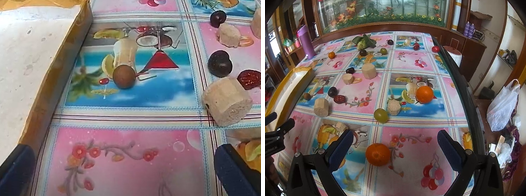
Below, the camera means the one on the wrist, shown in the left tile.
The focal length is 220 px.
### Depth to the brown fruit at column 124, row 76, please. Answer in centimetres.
Approximately 19 centimetres.

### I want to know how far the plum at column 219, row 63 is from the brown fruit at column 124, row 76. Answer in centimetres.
Approximately 9 centimetres.

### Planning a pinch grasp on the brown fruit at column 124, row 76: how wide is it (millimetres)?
Approximately 21 millimetres.

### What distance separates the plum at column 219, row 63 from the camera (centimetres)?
Approximately 19 centimetres.

